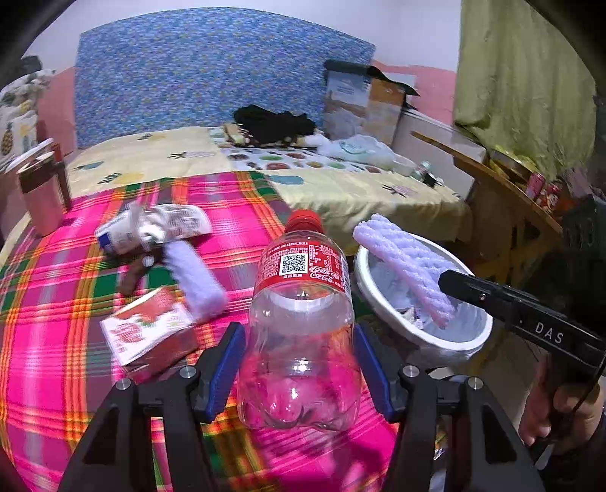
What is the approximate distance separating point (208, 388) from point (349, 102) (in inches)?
55.59

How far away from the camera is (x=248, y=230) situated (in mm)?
318

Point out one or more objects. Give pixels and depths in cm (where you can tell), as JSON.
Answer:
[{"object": "pink plaid table", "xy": [57, 303]}, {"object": "crumpled wrapper", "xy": [152, 227], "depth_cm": 21.8}, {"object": "empty clear cola bottle", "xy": [303, 322]}, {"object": "red-and-white juice carton", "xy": [148, 333], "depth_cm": 14.3}, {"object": "pink mug", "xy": [40, 197]}]

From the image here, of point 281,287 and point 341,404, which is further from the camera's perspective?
point 281,287

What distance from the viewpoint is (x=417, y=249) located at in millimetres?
179

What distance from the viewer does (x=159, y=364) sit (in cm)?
14.6

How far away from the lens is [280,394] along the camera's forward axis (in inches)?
3.33

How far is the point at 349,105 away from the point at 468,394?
141.3 centimetres

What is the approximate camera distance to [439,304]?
0.157 m

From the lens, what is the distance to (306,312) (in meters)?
0.105

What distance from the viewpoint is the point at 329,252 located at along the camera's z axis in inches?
5.17

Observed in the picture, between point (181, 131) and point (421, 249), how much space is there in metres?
1.336

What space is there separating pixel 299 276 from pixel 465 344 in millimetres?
239

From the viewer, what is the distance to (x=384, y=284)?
1.362ft

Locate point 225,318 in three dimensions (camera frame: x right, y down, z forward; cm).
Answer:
(-7.0, 5.0, 20.6)

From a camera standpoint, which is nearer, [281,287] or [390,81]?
[281,287]

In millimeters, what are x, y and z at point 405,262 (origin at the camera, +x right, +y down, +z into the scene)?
(85, -3, 176)

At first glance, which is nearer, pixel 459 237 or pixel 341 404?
pixel 341 404
